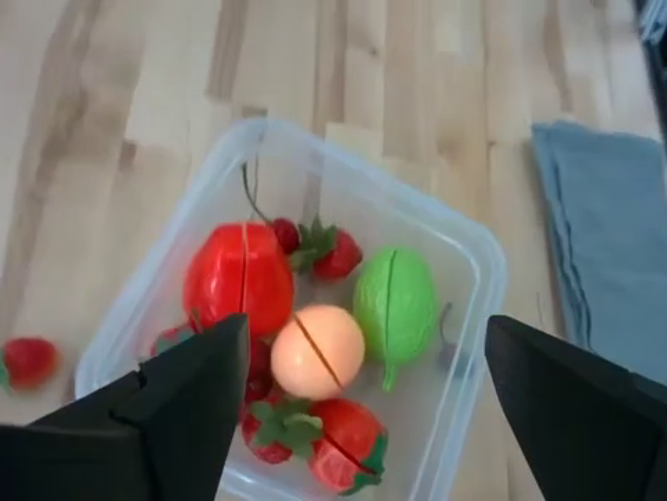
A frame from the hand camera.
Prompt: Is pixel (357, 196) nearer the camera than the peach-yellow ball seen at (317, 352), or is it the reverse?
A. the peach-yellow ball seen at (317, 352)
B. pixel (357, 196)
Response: A.

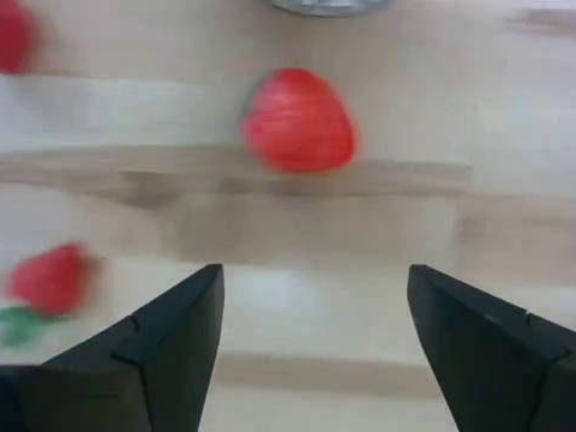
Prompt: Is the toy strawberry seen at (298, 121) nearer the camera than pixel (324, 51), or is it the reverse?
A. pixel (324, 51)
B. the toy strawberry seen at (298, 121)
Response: B.

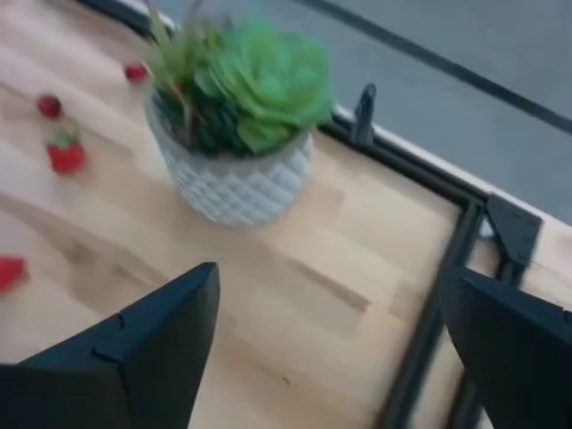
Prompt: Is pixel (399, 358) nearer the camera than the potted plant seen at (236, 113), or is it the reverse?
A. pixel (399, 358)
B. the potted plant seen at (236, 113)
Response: B.

